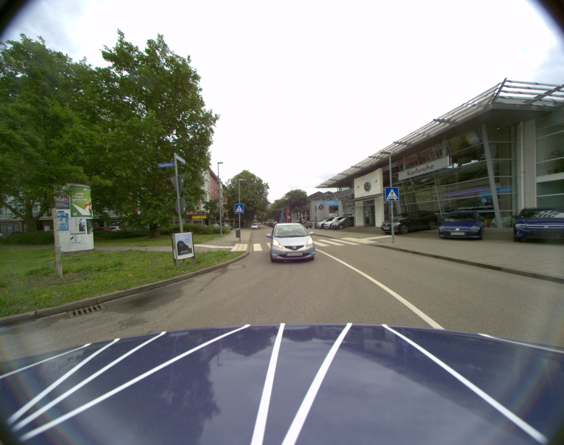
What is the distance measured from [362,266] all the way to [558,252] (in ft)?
24.2

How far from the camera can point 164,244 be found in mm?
15958

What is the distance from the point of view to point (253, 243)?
16090 millimetres

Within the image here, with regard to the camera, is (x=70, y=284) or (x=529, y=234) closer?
(x=70, y=284)

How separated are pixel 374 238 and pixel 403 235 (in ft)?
7.11

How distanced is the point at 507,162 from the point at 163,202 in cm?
2749

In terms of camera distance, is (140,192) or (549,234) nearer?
(549,234)

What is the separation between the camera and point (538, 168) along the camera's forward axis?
471 inches

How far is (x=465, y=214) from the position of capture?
458 inches

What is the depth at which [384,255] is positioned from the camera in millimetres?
8878

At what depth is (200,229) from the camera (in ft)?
87.9

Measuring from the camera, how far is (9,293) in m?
4.30

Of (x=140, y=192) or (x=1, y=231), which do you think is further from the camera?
(x=1, y=231)

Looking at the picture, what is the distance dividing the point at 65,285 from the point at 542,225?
56.5 feet

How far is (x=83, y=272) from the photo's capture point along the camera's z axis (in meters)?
6.45

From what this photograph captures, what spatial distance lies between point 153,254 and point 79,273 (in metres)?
4.12

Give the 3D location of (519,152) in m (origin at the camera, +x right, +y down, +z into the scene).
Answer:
(14.91, -4.57, 12.49)

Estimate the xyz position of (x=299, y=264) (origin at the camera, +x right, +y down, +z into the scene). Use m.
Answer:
(0.63, 1.54, 7.66)

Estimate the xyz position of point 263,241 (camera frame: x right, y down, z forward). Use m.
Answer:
(-1.72, 1.50, 17.27)

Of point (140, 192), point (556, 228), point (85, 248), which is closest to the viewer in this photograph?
point (556, 228)

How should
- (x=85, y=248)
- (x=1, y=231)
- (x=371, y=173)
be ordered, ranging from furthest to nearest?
(x=1, y=231), (x=371, y=173), (x=85, y=248)

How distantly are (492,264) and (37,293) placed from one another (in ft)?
41.8

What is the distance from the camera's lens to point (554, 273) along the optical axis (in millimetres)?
5170
